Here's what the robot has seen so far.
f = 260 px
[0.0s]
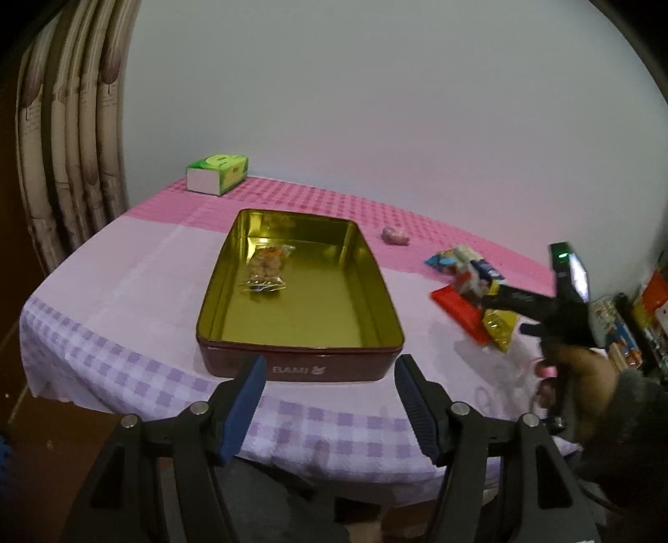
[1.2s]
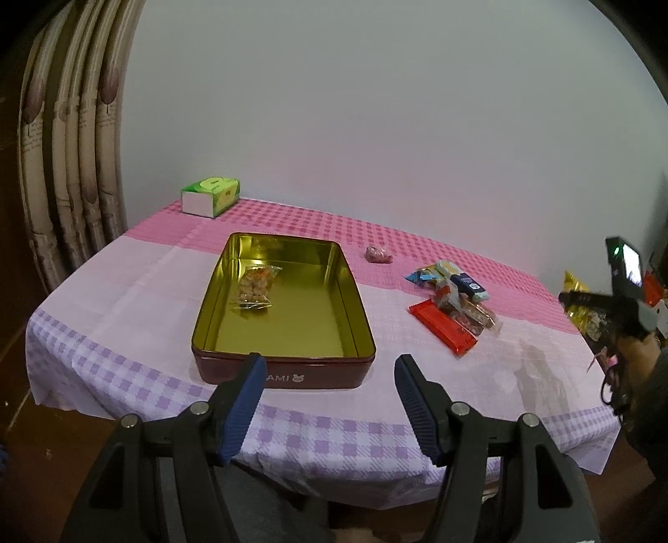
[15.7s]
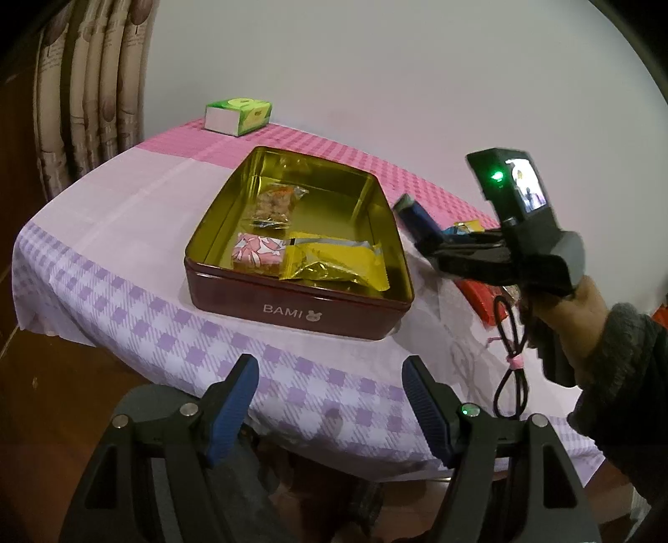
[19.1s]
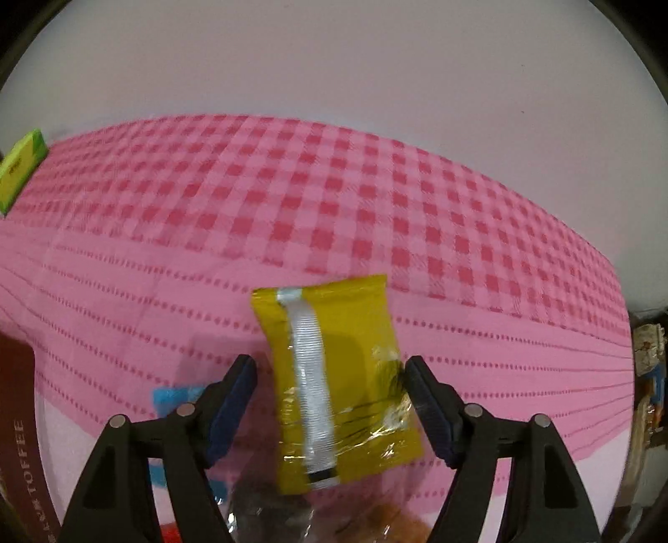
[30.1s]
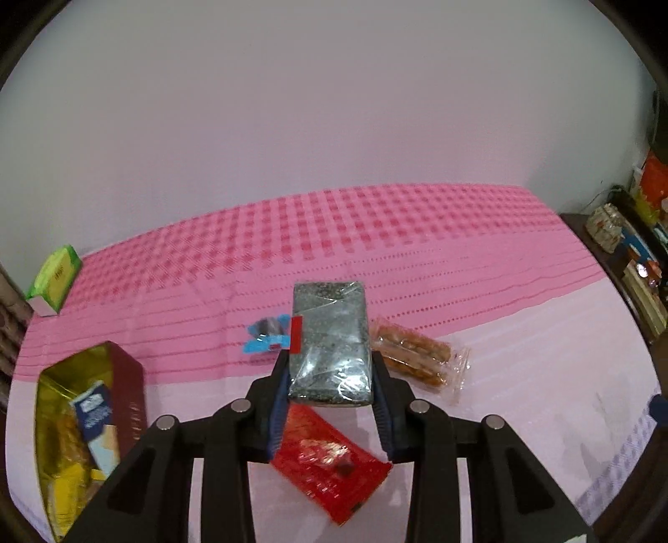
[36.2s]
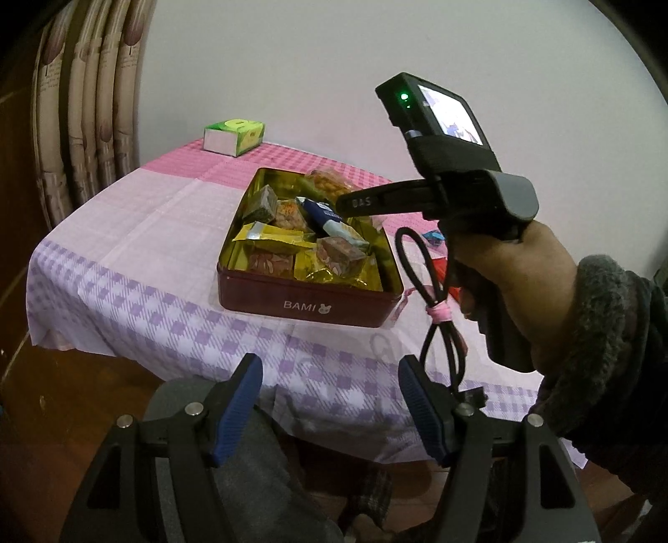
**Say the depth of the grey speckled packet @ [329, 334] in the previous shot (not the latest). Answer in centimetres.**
11.1 cm

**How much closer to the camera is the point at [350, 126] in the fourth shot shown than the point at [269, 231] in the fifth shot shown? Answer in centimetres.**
14.6 cm

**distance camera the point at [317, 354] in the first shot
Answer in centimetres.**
19.5 cm

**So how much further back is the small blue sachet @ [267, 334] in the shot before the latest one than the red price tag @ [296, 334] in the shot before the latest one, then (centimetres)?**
10.1 cm

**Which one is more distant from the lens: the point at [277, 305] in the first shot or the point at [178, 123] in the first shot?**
the point at [178, 123] in the first shot

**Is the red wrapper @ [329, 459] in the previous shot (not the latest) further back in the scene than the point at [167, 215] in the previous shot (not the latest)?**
no

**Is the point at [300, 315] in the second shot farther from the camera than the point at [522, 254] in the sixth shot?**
yes

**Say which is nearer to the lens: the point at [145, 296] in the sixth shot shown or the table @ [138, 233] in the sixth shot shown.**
the point at [145, 296] in the sixth shot shown

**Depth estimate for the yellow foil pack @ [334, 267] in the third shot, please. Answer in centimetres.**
22.8 cm

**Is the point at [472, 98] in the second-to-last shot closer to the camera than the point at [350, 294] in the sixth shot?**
no

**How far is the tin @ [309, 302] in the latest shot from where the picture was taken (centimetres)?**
23.1 cm

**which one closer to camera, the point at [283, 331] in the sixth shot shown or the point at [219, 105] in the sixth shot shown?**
the point at [283, 331] in the sixth shot shown

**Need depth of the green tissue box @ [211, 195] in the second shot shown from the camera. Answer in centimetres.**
49.2 cm

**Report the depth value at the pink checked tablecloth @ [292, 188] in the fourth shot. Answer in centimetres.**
16.4 cm

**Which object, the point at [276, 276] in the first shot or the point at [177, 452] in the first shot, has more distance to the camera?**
the point at [276, 276] in the first shot

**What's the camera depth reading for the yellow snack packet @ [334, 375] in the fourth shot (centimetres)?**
9.9 cm

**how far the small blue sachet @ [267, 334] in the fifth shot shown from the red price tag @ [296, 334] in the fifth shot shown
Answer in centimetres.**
11.0 cm

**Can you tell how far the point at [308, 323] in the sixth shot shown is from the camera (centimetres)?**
24.9 cm

